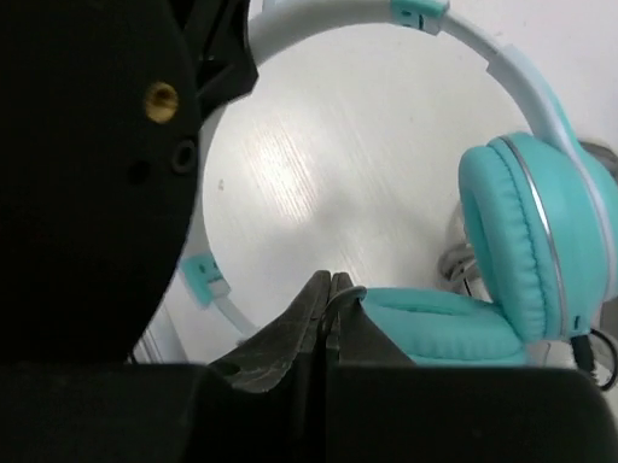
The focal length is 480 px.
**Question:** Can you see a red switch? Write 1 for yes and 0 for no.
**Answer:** 0

